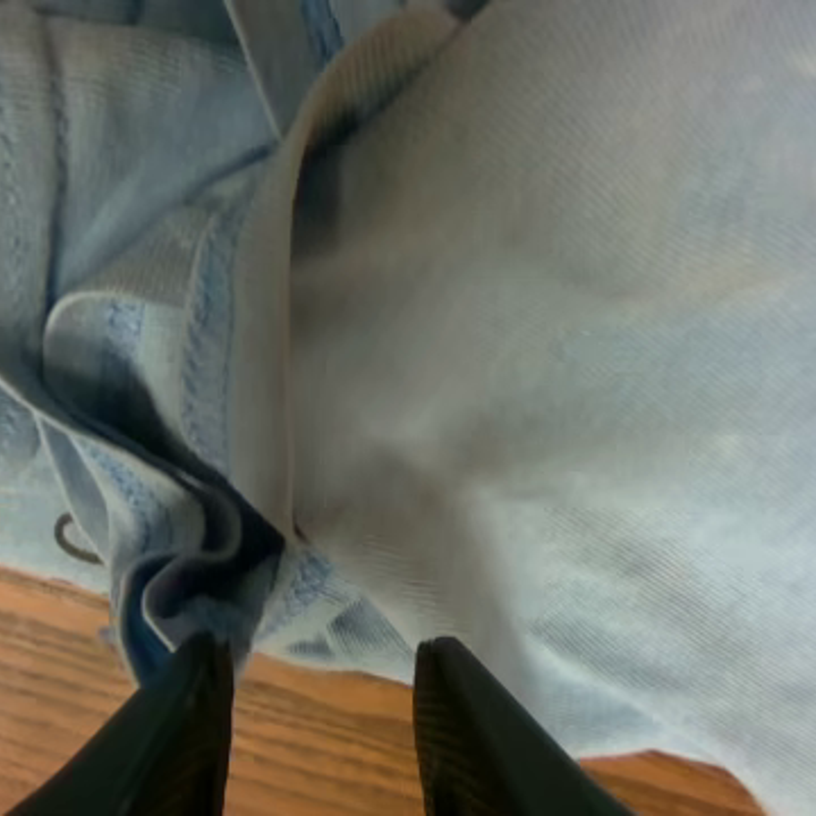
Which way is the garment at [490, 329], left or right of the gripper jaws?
right

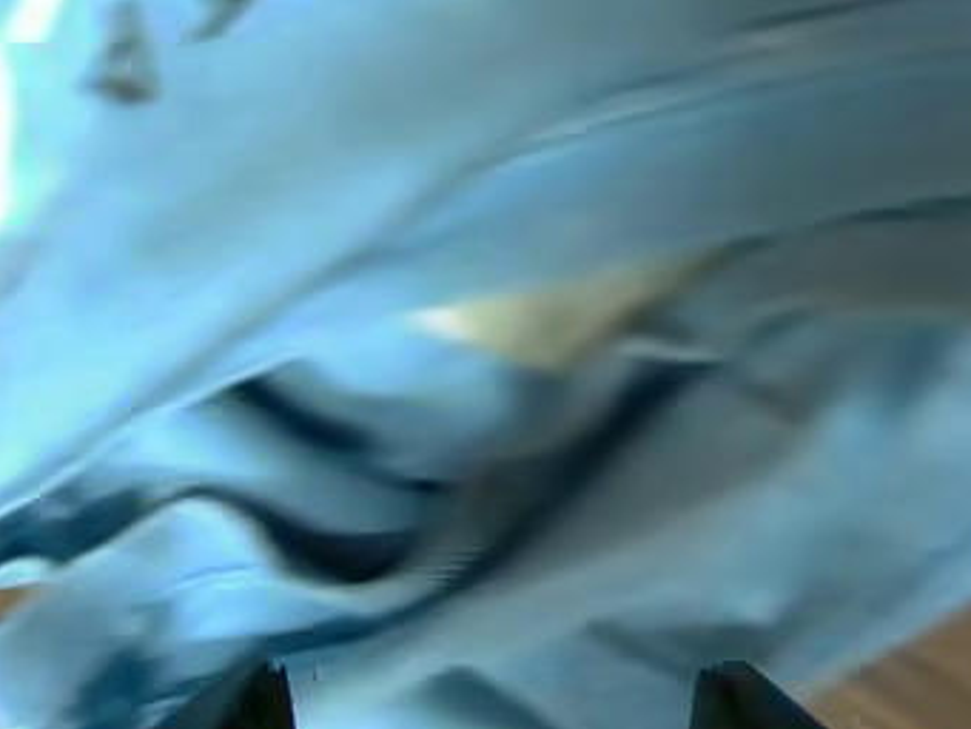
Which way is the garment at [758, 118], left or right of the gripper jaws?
right

